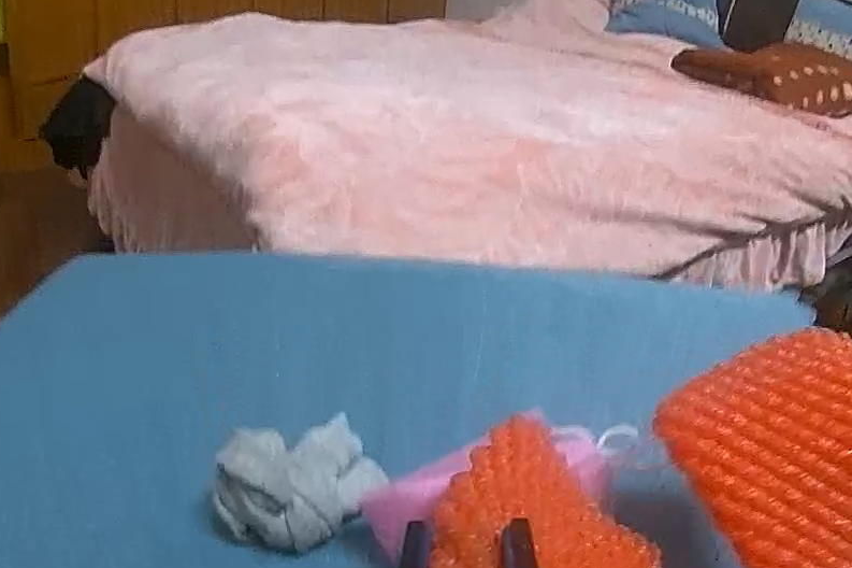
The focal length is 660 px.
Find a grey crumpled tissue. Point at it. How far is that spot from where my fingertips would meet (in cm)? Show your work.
Where the fingertips would meet: pixel (463, 541), depth ~ 13.1 cm
Grey crumpled tissue: pixel (294, 487), depth ~ 24.0 cm
Forward = object depth - fingertip depth = 24.0 - 13.1 = 10.9 cm
Right of the fingertips ~ -6.4 cm
Down from the fingertips ~ 1.0 cm
Total distance = sqrt(forward**2 + right**2 + down**2) = sqrt(10.9**2 + (-6.4)**2 + 1.0**2) = 12.7 cm
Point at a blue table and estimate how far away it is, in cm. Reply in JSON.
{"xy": [37, 498], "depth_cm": 26.1}
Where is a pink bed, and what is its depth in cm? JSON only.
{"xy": [520, 143], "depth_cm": 70.4}
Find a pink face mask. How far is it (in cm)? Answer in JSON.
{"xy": [402, 498], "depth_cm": 23.2}
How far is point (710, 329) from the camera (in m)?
0.430
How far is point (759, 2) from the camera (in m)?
1.874
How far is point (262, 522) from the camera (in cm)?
24.1
